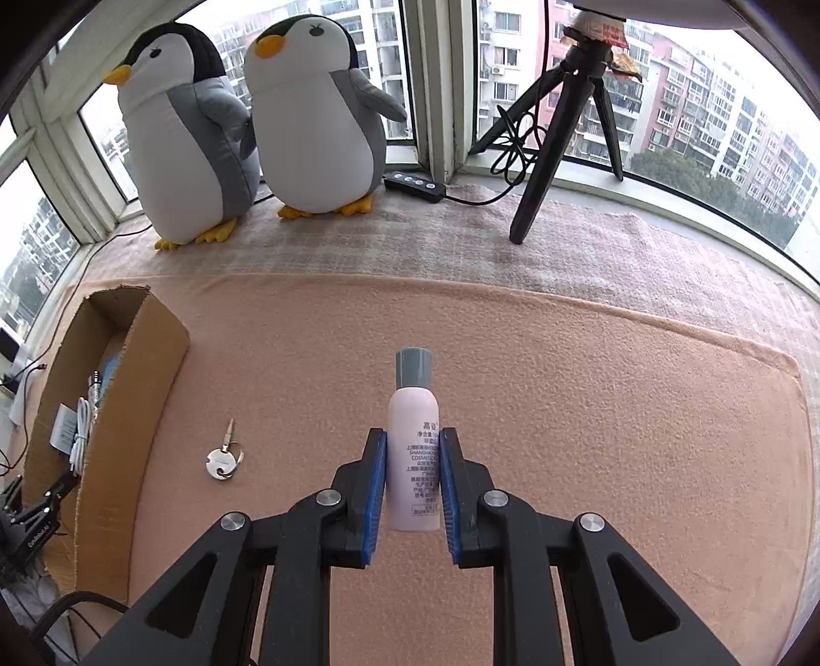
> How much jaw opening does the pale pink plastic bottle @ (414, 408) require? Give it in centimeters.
about 1.8cm
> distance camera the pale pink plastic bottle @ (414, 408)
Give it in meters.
about 0.115m
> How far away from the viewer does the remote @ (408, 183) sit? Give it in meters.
about 0.296m
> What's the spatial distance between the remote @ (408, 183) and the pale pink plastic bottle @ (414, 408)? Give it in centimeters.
about 26.9cm
